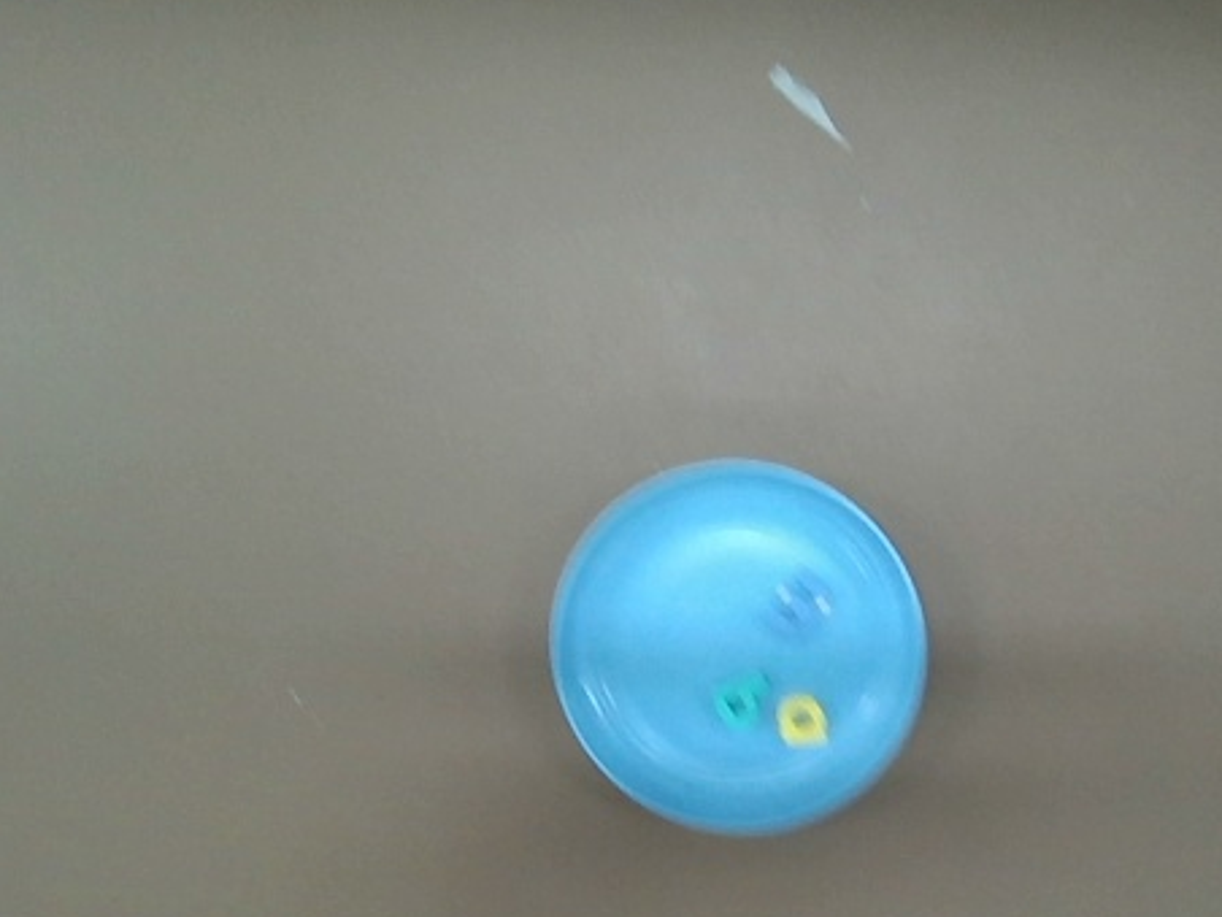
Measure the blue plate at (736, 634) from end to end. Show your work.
Actual size ≈ 20.2 cm
Opposite edges: (654, 477), (823, 816)
Apparent size = √((823 - 654)² + (816 - 477)²) = 379 px
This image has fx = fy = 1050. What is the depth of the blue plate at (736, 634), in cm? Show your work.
Distance = focal length · actual size / apparent size = 1050 · 20.2 / 379 = 56.0 cm
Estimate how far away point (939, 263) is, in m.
0.549
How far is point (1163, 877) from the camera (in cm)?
58.6
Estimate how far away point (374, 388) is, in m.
0.566
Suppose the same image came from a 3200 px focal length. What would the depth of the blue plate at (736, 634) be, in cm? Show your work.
Distance = focal length · actual size / apparent size = 3200 · 20.2 / 379 = 170.6 cm
